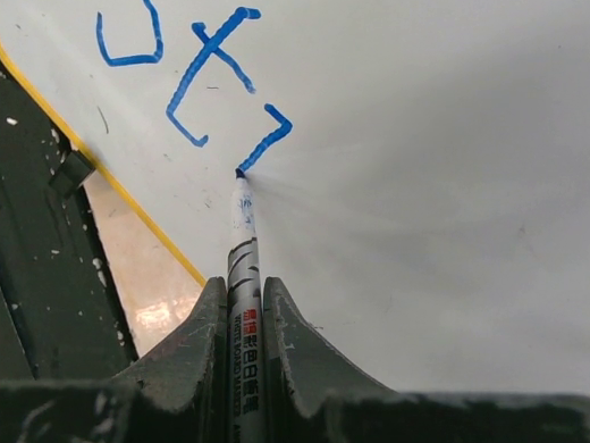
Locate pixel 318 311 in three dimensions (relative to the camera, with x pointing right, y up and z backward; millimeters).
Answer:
(10, -39, -213)

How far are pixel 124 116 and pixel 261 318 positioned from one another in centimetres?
13.6

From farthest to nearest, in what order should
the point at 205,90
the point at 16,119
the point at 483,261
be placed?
the point at 16,119 → the point at 205,90 → the point at 483,261

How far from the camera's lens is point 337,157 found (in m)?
0.163

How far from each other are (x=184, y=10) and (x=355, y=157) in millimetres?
75

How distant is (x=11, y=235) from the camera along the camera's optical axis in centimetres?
27.7

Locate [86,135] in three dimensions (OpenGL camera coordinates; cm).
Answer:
(-10.1, 4.1, -23.1)

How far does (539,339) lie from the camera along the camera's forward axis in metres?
0.161

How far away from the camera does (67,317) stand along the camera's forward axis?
0.285 m

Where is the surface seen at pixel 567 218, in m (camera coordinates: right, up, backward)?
(0.072, 0.001, -0.134)

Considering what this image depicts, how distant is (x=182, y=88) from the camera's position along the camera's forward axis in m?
0.182

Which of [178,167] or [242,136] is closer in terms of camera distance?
[242,136]

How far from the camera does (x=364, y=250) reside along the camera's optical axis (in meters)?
0.179

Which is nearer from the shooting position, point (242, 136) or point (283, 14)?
point (283, 14)

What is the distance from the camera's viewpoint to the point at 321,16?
0.138 m

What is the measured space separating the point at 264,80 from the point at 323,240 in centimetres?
6.3

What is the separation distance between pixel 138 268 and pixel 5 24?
0.465ft

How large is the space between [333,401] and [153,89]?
180mm

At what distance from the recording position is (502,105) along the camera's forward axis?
0.415ft

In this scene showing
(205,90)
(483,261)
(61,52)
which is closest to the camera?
(483,261)

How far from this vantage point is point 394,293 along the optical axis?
18.4cm

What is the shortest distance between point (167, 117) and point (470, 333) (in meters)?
0.141
